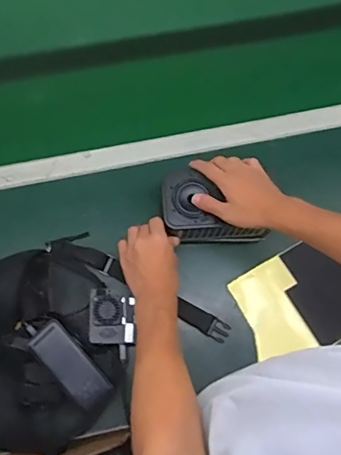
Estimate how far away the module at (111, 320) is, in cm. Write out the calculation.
Opposite edges: (107, 288), (107, 345)
Physical size ≈ 8.3 cm
Size in the image = 345 − 288 = 57 px
Focal length ≈ 450 px
Depth = focal length × physical size / size in the image = 450 × 8.3 / 57 = 65.5 cm
